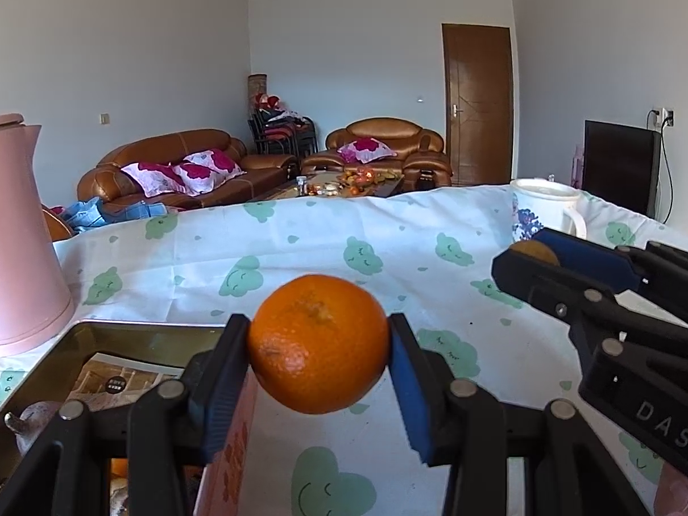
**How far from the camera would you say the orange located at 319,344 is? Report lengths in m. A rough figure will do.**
0.09m

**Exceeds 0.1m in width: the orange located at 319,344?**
nope

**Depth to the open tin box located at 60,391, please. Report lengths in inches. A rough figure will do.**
7in

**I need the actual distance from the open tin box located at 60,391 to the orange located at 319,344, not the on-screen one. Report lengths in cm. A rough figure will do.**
23cm

